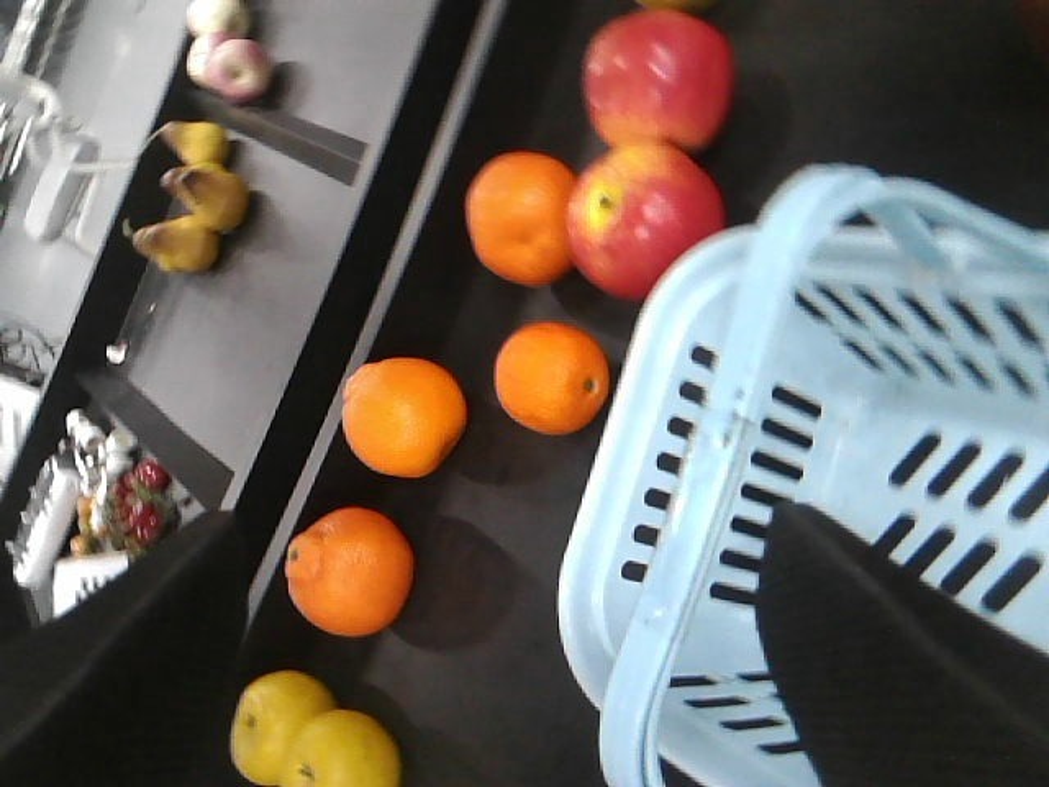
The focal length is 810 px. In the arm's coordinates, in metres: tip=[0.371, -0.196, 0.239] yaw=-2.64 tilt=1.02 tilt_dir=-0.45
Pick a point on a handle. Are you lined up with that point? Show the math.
Handle: pixel (825, 195)
Going straight down, the gripper lands at: (1026, 651)
Error right in the image ≈ 0.024 m, ignoring height (the point only appears left of the landing spot because of the viewpoint)
Error up in the image ≈ 0.098 m
Image right, in the arm's axes = (cos(yaw), sin(yaw)) = (cos(-2.64), sin(-2.64)) = (-0.877, -0.481)
Image up, in the arm's axes = (-sin(yaw), cos(yaw)) = (0.481, -0.877)
Move = error right × image right + error up × image up = 0.024 × (-0.877, -0.481) + 0.098 × (0.481, -0.877) = (0.026, -0.097) m
Goal = tip + move = (0.371, -0.196) + (0.026, -0.097) = (0.397, -0.293) m
Length of the move = √(0.026² + (-0.097)²) = 0.100 m
Lined up (within 0.02 m)? 0.100 ≥ 0.02, so no
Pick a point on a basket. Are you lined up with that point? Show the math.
Basket: pixel (840, 356)
Going straight down, the gripper lands at: (1026, 651)
Error right in the image ≈ -0.042 m
Error up in the image ≈ 0.133 m
Image right, in the arm's axes = (cos(yaw), sin(yaw)) = (cos(-2.64), sin(-2.64)) = (-0.877, -0.481)
Image up, in the arm's axes = (-sin(yaw), cos(yaw)) = (0.481, -0.877)
Move = error right × image right + error up × image up = -0.042 × (-0.877, -0.481) + 0.133 × (0.481, -0.877) = (0.101, -0.096) m
Goal = tip + move = (0.371, -0.196) + (0.101, -0.096) = (0.472, -0.292) m
Length of the move = √(0.101² + (-0.096)²) = 0.139 m
Lined up (within 0.02 m)? 0.139 ≥ 0.02, so no
